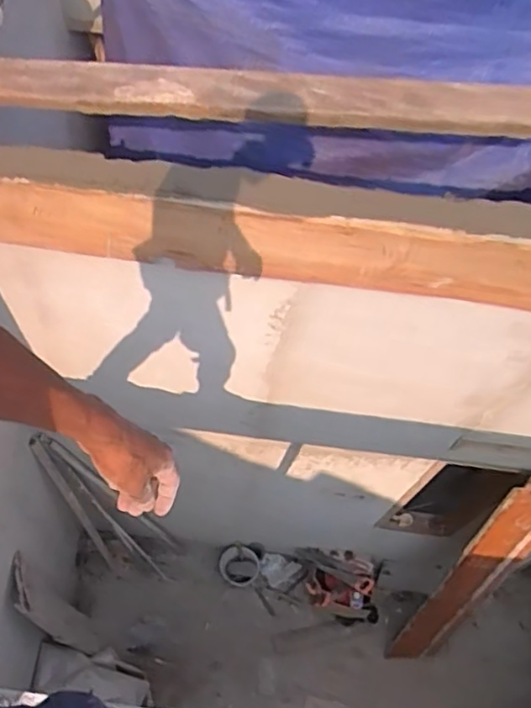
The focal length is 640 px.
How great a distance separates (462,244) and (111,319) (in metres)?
1.149

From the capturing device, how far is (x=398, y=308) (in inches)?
84.89

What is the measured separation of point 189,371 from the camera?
2.611 m

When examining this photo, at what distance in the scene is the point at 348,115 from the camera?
2013 millimetres

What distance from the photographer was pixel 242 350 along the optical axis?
2.478 meters

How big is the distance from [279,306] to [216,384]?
62.4cm

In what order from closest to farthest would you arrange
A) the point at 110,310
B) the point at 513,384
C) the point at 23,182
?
1. the point at 23,182
2. the point at 110,310
3. the point at 513,384

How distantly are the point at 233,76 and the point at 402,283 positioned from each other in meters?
0.796

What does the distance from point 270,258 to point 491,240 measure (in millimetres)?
611

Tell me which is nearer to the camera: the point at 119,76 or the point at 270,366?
the point at 119,76

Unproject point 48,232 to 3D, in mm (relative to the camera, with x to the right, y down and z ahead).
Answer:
(-686, -374, 1960)

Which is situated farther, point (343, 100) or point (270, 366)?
point (270, 366)

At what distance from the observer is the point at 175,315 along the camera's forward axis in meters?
2.309

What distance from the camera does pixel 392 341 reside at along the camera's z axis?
2.347 meters

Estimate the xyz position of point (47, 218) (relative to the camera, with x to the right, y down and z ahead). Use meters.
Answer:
(-0.670, -0.406, 1.909)

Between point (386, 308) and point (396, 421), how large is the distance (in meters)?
0.815

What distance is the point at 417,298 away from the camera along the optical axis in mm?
2108

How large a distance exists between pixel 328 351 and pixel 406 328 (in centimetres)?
31.0

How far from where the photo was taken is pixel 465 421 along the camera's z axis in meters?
2.769

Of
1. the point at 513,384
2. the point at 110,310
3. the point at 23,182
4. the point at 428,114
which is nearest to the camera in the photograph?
the point at 23,182

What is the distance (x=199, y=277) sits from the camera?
2.108 metres

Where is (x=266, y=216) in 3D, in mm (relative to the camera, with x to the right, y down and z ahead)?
(-9, -376, 1843)
